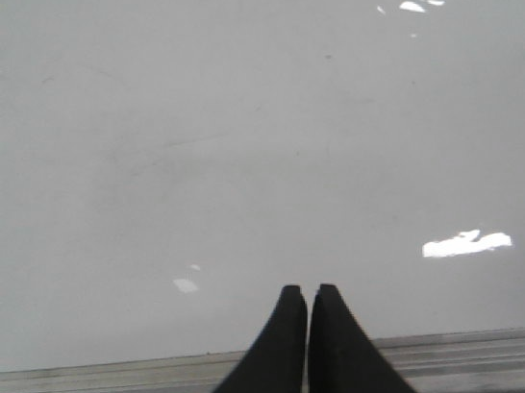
Input: hand lined up w/ the whiteboard at <289, 146> to within 4 centimeters?
Output: yes
Input: Give the along-axis distance from the fingertip plane to the whiteboard at <289, 146>. (in centimetres)
Output: 6.5
